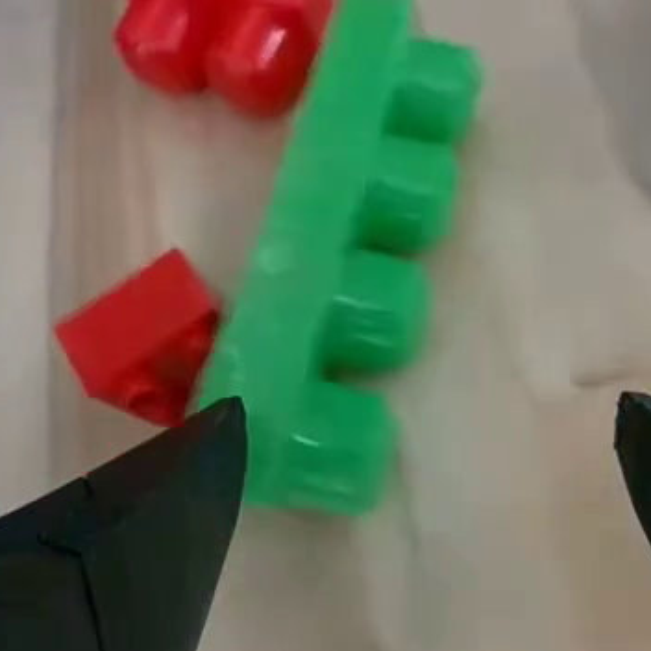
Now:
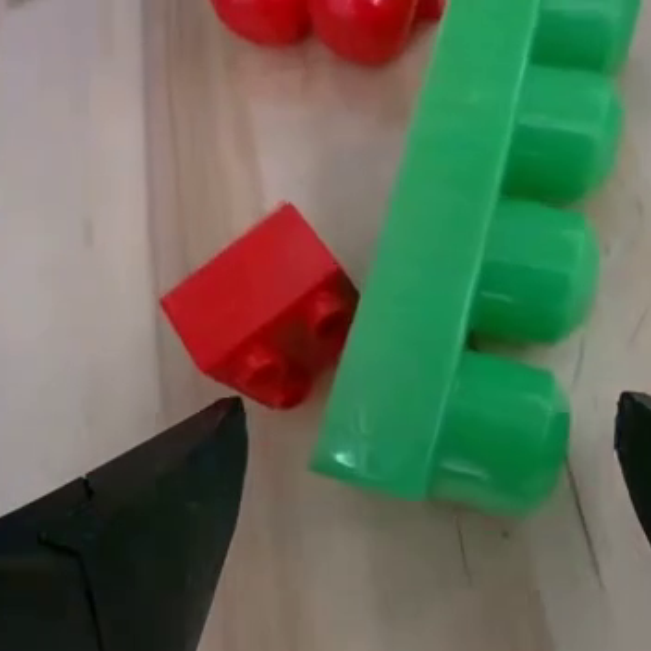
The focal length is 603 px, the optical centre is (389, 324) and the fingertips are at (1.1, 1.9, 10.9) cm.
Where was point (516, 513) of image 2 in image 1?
[360, 518]
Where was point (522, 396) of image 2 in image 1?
[360, 419]
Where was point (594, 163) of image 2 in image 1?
[435, 221]
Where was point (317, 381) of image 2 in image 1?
[188, 406]
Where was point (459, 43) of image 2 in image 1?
[321, 114]
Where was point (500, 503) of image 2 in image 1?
[342, 511]
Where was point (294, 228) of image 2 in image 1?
[179, 271]
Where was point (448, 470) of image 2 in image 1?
[300, 481]
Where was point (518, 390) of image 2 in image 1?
[357, 413]
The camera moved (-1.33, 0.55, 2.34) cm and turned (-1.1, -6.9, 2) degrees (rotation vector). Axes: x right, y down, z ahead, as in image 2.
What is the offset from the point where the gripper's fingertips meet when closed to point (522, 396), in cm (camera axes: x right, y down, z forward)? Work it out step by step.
Match in image 1: (360, 419)
Lens distortion: small
Without the rotation = (360, 419) rotated by (1.1, 6.9, -2) degrees = (436, 407)
Disparity in x = 436 - 522 = -86 px
Pixels from centre = 436 - 389 = 47 px
Depth = (focal length × move right - pixels from centre × move ahead) / disparity = (603 × (-1.33) - 47 × 2.34) / (-86) = (-801.99 - 109.98) / (-86) = -911.97 / (-86) = 10.6 cm
Right of the camera = (x - centre x) × depth / focal length = (522 - 389) × 10.6 / 603 = 2.3 cm
Down from the camera = (y - centre y) × depth / focal length = (396 - 324) × 10.6 / 603 = 1.3 cm
Offset = (right, down, depth) - fingertips = (2.3, 1.3, 10.6) - (1.1, 1.9, 10.9) = (1.2, -0.6, -0.3) cm
If I closed now, would that point be between the fingertips? yes
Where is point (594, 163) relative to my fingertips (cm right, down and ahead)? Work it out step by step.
Match in image 1: (435, 221)
Lens distortion: small
Without the rotation = (435, 221) rotated by (1.1, 6.9, -2) degrees = (505, 204)
Disparity in x = 505 - 594 = -89 px
Pixels from centre = 505 - 389 = 116 px
Depth = (focal length × move right - pixels from centre × move ahead) / disparity = (603 × (-1.33) - 116 × 2.34) / (-89) = (-801.99 - 271.44) / (-89) = -1073.43 / (-89) = 12.1 cm
Right of the camera = (x - centre x) × depth / focal length = (594 - 389) × 12.1 / 603 = 4.1 cm
Down from the camera = (y - centre y) × depth / focal length = (163 - 324) × 12.1 / 603 = -3.2 cm
Offset = (right, down, depth) - fingertips = (4.1, -3.2, 12.1) - (1.1, 1.9, 10.9) = (3.0, -5.1, 1.2) cm
If I closed now, would that point be between the fingertips? no
